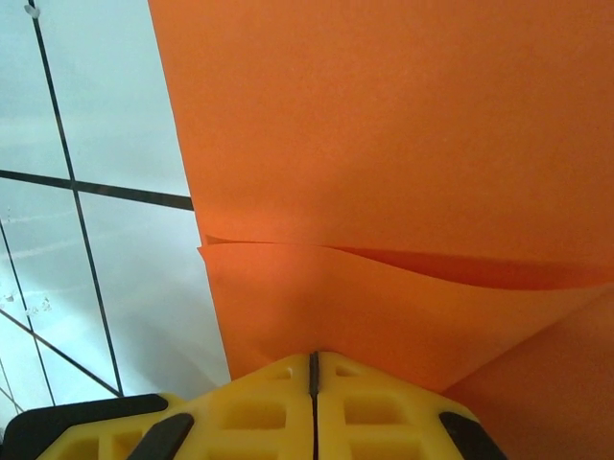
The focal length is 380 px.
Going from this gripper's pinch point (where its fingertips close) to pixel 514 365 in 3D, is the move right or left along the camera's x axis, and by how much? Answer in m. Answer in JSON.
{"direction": "right", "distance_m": 0.035}

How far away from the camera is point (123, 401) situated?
4.36 inches

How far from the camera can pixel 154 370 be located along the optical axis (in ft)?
0.49

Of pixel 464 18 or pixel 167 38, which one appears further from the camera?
pixel 167 38

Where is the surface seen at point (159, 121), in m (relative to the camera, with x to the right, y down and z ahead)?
(-0.041, -0.031, 0.104)

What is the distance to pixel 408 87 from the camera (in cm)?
6.4

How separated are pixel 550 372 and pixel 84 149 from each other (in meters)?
0.15

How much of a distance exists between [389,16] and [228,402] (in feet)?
0.24

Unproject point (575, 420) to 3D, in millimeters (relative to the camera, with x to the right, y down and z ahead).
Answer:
(46, 32, 64)

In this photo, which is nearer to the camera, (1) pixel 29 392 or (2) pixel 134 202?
(2) pixel 134 202

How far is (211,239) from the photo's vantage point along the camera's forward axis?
10.4 centimetres

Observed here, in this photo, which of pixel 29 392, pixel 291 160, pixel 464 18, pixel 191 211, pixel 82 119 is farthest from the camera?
pixel 29 392

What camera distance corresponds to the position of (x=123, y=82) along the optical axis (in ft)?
0.36

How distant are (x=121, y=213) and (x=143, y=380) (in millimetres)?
74

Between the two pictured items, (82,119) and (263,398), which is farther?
(82,119)

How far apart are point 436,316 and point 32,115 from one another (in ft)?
0.55

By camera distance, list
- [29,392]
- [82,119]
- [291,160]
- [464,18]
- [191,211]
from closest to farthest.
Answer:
[464,18] < [291,160] < [191,211] < [82,119] < [29,392]

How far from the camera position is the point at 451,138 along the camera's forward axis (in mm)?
62

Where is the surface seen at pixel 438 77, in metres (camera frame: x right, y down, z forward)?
(0.021, -0.025, 0.061)

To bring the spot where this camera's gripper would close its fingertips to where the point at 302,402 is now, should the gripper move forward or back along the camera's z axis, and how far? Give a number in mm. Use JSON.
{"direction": "back", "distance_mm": 27}

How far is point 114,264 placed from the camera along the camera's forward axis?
143 mm

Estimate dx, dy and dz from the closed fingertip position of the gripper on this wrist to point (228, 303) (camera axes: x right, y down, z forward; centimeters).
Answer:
(-2.4, -1.5, 1.5)

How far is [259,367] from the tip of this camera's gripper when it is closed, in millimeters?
21

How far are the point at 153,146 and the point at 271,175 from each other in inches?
1.74

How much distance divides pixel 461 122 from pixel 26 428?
12.5 centimetres

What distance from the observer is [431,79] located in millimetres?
61

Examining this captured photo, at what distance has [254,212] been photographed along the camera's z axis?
9.2 centimetres
